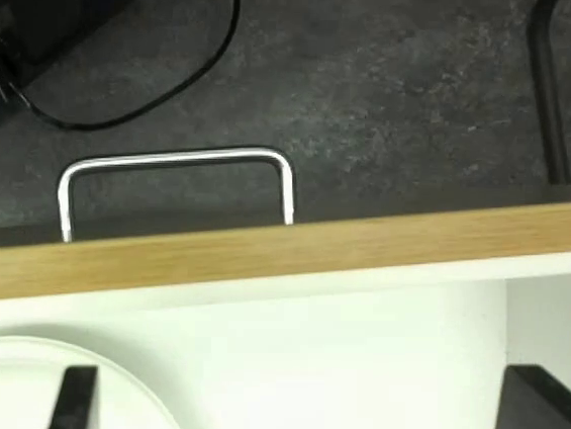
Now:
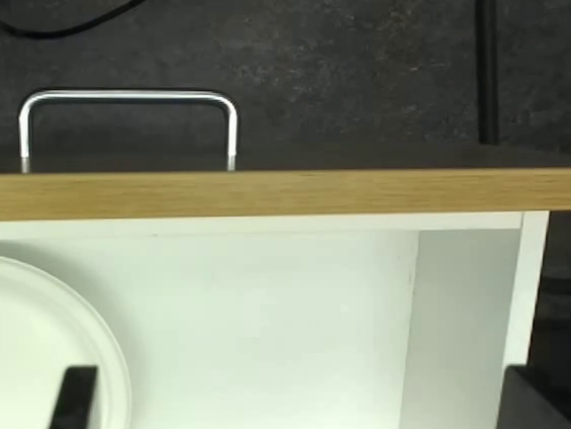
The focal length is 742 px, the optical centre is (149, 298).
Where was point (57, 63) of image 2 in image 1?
[106, 152]
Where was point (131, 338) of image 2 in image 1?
[194, 421]
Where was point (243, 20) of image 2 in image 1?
[289, 95]
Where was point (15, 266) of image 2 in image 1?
[63, 349]
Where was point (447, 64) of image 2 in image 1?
[506, 120]
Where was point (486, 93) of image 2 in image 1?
[552, 146]
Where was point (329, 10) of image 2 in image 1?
[377, 78]
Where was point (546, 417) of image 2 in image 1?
on the gripper
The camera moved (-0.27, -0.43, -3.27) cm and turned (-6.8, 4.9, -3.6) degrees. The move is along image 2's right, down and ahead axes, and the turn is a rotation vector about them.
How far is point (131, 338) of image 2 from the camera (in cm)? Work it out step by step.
Match in image 1: (194, 421)
Lens distortion: small
With the camera's turn undone = (194, 421) rotated by (6.8, -4.9, 3.6) degrees = (125, 332)
Disparity in x = 125 - 131 = -6 px, too small to triangulate
Depth by eye ~ 43.9 cm
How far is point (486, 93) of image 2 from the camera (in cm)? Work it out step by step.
Match in image 1: (552, 146)
Lens distortion: small
With the camera's turn undone = (552, 146) rotated by (6.8, -4.9, 3.6) degrees = (495, 84)
Disparity in x = 495 - 486 = 9 px, too small to triangulate
Depth by eye ~ 115.4 cm
